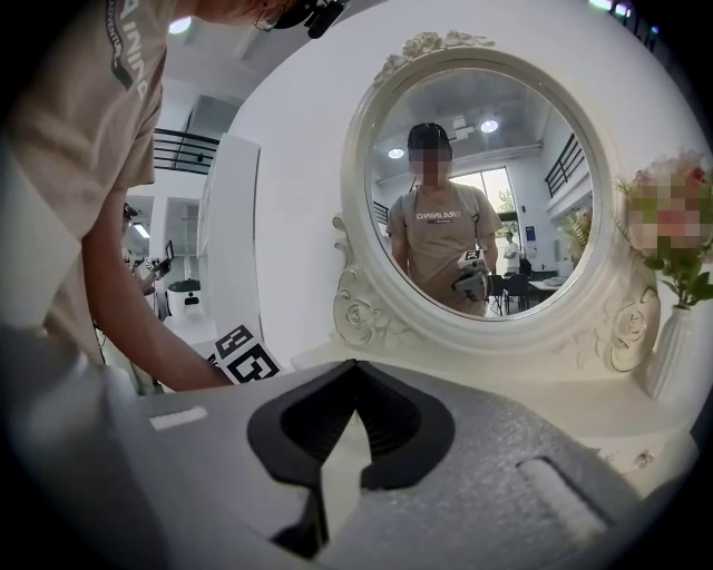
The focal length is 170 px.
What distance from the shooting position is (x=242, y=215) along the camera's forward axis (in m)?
0.75

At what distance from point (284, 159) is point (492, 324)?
34.39 inches

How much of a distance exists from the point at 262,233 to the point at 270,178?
0.27 meters

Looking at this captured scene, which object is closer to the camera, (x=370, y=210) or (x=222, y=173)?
(x=370, y=210)

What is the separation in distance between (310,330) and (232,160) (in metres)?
0.98

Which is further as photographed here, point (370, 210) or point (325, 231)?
point (325, 231)

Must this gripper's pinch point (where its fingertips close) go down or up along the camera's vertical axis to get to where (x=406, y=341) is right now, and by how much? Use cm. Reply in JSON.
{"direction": "down", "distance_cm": 5.8}

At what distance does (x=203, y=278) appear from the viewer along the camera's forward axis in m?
1.03

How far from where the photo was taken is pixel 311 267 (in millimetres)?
531

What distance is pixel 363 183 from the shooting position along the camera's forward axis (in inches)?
13.15

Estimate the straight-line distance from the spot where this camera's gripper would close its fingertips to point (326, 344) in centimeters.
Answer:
35.2

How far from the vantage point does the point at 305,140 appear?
49.6 cm

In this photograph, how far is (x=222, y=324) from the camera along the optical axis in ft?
2.22

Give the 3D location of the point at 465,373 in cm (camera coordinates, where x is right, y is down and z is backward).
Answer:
(18.3, 15.5, -24.0)

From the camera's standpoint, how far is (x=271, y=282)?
2.378ft

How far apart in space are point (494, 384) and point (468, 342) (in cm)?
8.8

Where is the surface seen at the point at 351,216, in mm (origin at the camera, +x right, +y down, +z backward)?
(-14, -140, -340)

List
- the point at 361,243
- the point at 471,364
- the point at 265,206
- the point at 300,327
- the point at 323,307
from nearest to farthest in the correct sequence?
the point at 471,364
the point at 361,243
the point at 323,307
the point at 300,327
the point at 265,206

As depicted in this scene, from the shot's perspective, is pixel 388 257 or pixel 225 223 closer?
pixel 388 257

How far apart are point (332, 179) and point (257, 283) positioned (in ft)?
2.24

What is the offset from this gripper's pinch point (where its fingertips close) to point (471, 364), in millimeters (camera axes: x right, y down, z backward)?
(196, 83, -126)

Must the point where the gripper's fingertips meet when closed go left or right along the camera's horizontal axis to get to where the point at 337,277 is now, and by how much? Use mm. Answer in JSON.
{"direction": "left", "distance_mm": 52}

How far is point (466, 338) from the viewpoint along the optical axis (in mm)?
225

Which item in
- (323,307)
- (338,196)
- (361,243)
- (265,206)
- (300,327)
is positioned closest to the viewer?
(361,243)

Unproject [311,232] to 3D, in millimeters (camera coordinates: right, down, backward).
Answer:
(-149, -163, -514)

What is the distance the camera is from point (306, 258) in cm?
54.2

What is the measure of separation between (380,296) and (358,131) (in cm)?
37.3
